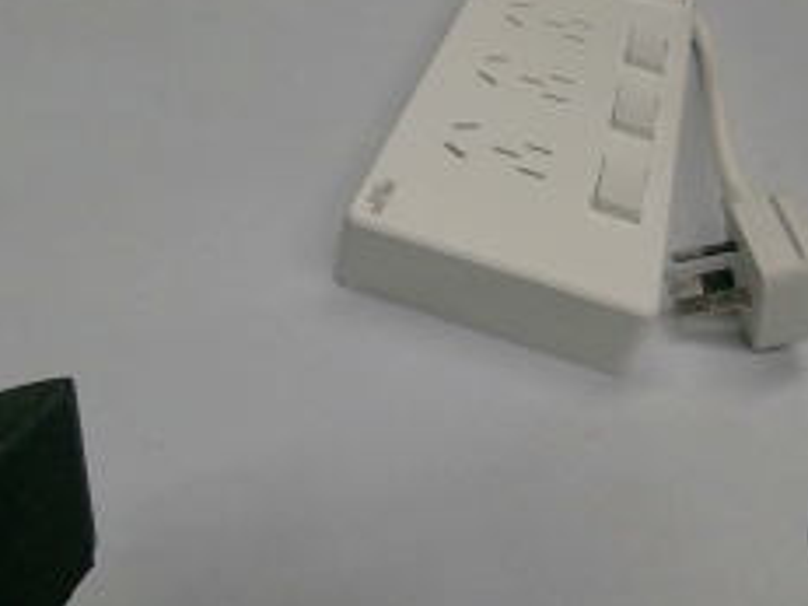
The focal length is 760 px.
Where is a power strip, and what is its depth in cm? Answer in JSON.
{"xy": [508, 215], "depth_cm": 21.0}
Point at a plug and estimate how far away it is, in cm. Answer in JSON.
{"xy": [760, 285], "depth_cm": 20.5}
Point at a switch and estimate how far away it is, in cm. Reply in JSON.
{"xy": [620, 173], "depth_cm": 22.5}
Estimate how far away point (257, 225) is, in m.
0.227
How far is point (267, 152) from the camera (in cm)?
24.9
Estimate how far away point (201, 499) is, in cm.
17.1
